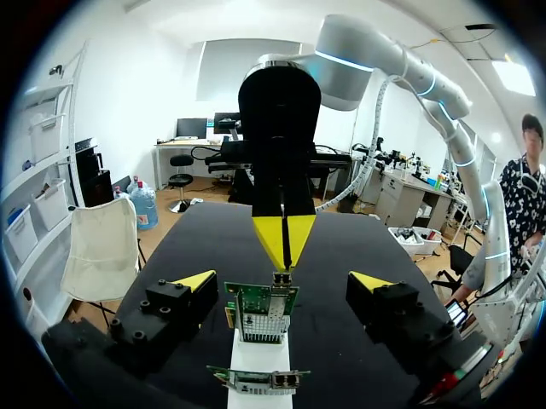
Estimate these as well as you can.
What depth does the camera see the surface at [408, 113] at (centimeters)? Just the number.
229.0
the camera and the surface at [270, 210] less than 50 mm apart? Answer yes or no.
no
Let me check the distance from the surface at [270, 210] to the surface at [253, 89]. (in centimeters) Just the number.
9.4
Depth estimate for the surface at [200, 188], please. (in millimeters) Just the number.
2590
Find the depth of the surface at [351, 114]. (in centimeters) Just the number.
253.6
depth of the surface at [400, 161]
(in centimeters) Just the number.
173.8
